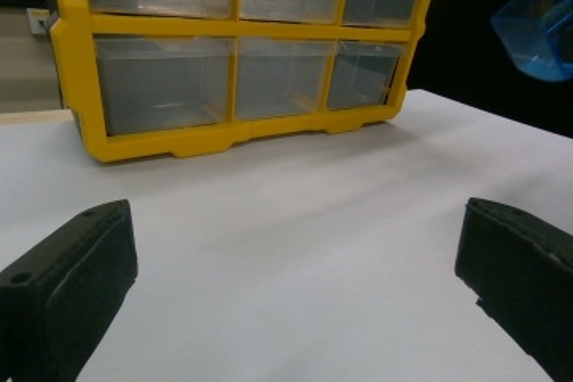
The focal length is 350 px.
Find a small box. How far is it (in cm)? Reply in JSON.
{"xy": [163, 75], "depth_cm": 30.0}
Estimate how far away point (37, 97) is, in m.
1.341
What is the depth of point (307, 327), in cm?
18.3
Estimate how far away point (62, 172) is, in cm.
29.1
